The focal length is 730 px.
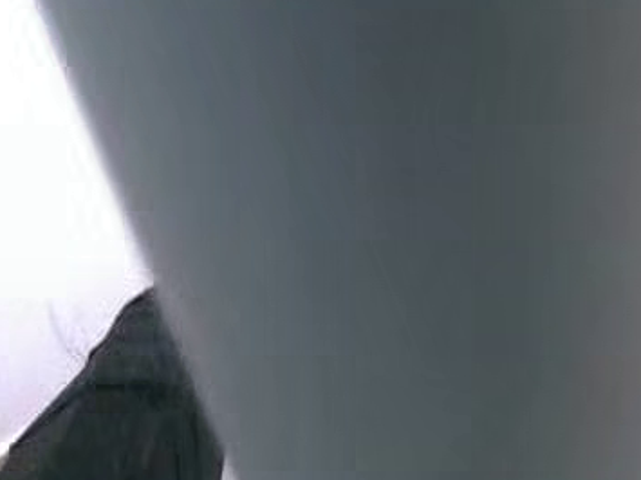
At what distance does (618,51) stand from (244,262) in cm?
4.1

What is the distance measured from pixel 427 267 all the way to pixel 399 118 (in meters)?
0.02

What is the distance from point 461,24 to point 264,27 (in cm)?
1.9

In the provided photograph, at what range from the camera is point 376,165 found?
7.3 cm

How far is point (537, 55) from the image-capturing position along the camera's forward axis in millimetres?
67

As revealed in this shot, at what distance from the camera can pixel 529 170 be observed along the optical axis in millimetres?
70

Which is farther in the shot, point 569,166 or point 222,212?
point 222,212

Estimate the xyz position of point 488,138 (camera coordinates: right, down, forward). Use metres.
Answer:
(0.016, -0.010, 0.070)

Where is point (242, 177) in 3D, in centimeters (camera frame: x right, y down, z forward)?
(-0.8, -0.7, 7.9)

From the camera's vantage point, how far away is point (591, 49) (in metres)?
0.07

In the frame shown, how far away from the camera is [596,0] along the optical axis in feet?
0.21

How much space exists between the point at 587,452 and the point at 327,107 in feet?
0.13

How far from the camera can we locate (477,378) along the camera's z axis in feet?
0.18

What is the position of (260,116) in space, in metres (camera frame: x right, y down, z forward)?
(-0.006, -0.013, 0.076)

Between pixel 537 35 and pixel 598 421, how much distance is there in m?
0.04

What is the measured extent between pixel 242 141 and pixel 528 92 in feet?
0.10

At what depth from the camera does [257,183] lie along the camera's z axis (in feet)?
0.26

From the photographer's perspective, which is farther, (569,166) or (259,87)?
(259,87)

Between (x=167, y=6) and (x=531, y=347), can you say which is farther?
(x=167, y=6)

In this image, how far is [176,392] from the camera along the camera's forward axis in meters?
0.07

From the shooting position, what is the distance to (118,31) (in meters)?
0.08
